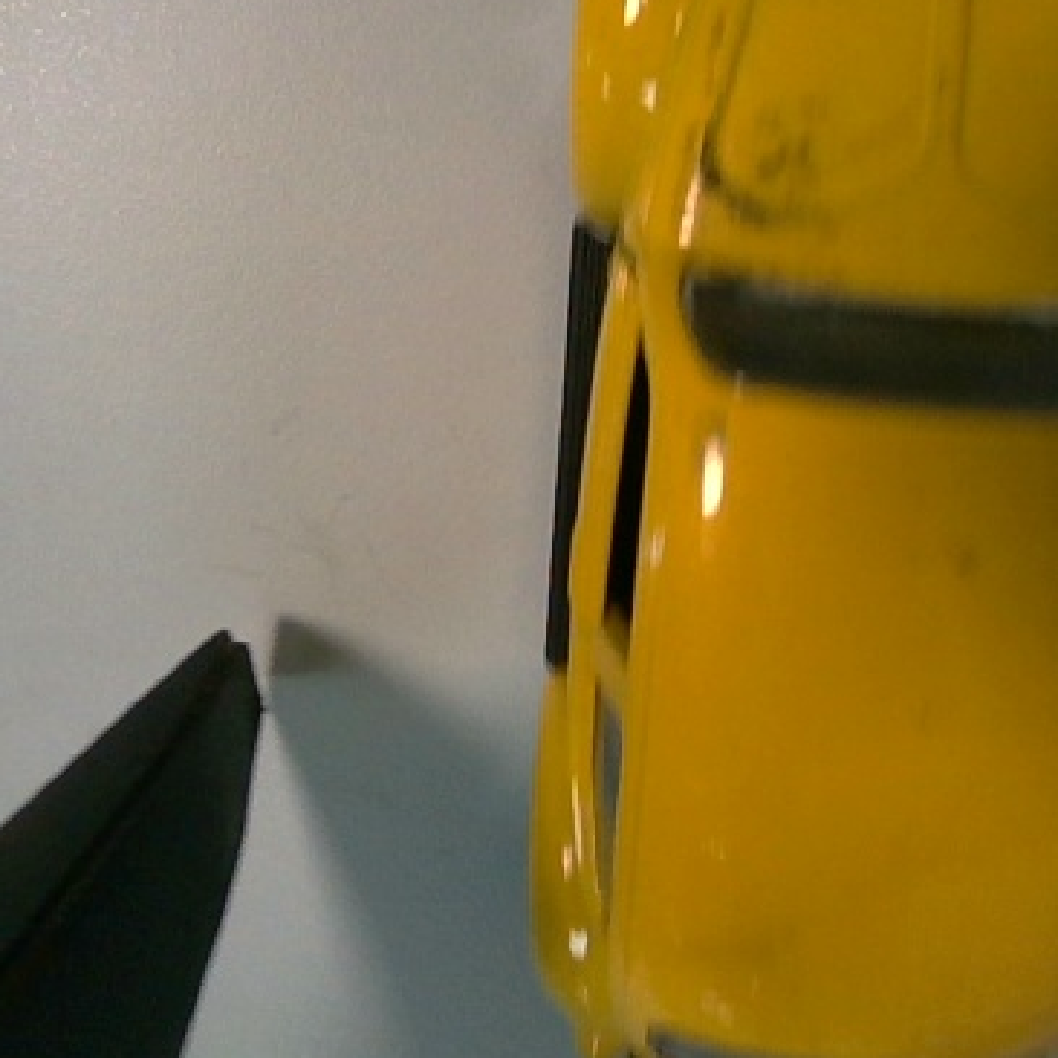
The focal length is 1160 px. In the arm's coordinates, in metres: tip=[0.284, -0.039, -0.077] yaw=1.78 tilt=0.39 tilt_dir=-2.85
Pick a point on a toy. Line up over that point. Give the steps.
Toy: at (929, 550)
Spot straight below the gripper: (646, 645)
Offset right in the picture ≈ 0.014 m
Offset up in the picture ≈ 0.017 m
Picture right, in the arm's axes = (cos(yaw), sin(yaw)) = (cos(1.78), sin(1.78)) = (-0.208, 0.978)
Picture up, in the arm's axes = (-sin(yaw), cos(yaw)) = (-0.978, -0.208)
Move = offset right × picture right + offset up × picture up = 0.014 × (-0.208, 0.978) + 0.017 × (-0.978, -0.208) = (-0.020, 0.010) m
Goal = tip + move = (0.284, -0.039) + (-0.020, 0.010) = (0.264, -0.029) m
Length of the move = √((-0.020)² + 0.010²) = 0.022 m
Already lined up (within 0.02 m)? 0.022 ≥ 0.02, so no
